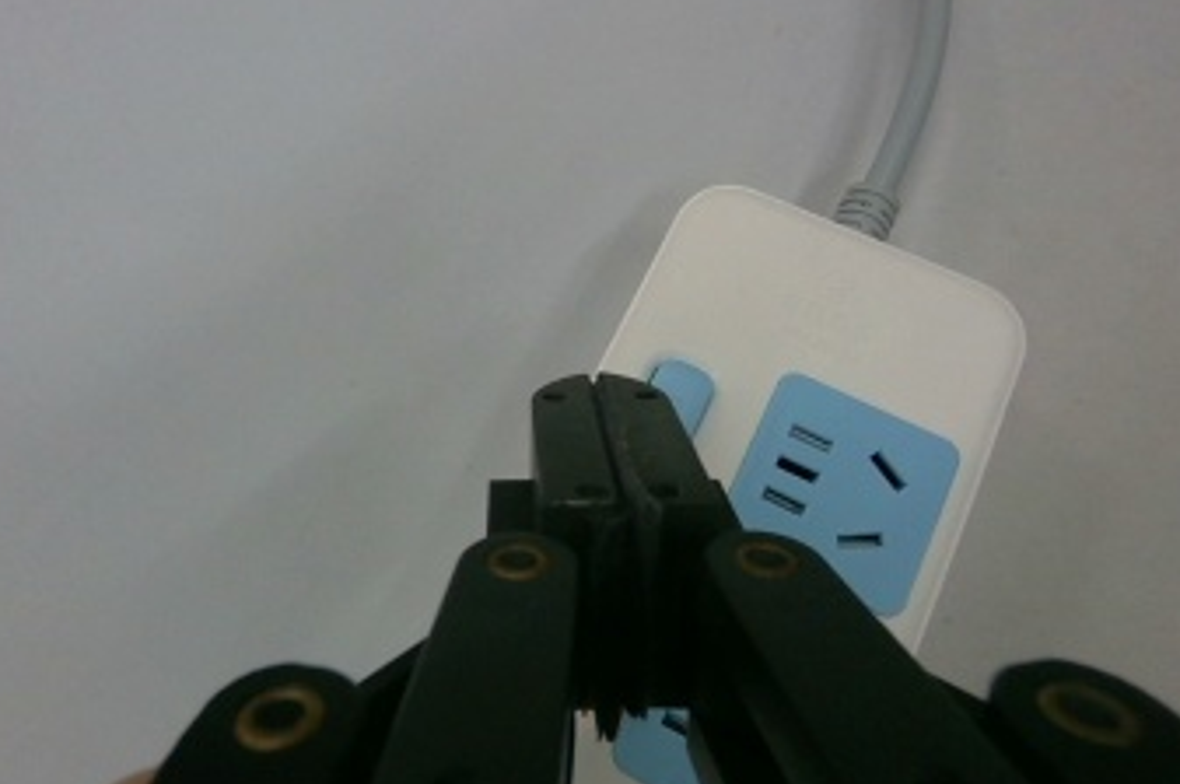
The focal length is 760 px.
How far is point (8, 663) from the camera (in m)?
0.164
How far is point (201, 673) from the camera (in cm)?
16.1
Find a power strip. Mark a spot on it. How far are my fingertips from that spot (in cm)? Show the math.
Where the fingertips would meet: at (597, 435), depth: about 11.4 cm
Power strip: at (828, 355), depth: about 14.4 cm
Ahead = object depth - fingertip depth = 14.4 - 11.4 = 3.0 cm
Right of the fingertips: about 4.7 cm
Down from the fingertips: about -1.3 cm
Total distance = sqrt(ahead^2 + right^2 + down^2) = sqrt(3.0^2 + 4.7^2 + (-1.3)^2) = 5.7 cm
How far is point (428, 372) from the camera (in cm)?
17.9
